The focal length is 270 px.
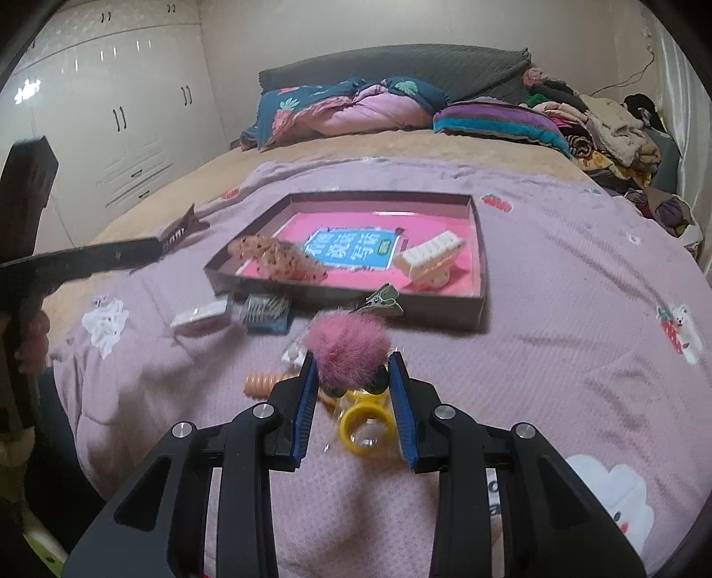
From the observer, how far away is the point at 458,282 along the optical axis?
0.267 meters

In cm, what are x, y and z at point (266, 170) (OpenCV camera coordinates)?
(-24.1, -33.4, 67.3)

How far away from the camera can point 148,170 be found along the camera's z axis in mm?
1679

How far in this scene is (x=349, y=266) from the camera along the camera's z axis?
31.5 centimetres

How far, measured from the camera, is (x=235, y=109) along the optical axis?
85.22 inches

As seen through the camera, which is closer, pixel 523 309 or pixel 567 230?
pixel 523 309

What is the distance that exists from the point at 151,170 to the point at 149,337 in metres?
2.356

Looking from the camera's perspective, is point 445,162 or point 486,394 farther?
point 445,162

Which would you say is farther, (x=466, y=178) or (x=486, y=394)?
(x=466, y=178)

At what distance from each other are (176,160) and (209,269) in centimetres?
251.8

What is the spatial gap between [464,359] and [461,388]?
0.084 ft

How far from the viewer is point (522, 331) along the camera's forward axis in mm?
204

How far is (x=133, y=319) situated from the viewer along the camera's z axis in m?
0.294

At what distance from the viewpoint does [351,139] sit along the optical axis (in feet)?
3.481

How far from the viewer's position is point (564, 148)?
0.791 metres

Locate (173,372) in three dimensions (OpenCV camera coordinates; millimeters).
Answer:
(-179, 80, 220)

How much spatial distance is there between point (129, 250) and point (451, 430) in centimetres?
21.1

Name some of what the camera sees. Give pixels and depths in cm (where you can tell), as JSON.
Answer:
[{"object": "pink pom-pom hair clip", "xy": [349, 348], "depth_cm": 11.2}, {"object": "blue card", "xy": [351, 250], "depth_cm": 33.7}, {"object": "tray", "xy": [478, 307], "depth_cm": 20.3}, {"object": "orange coil tie", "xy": [262, 383]}, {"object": "white packet", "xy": [201, 317], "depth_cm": 25.1}]
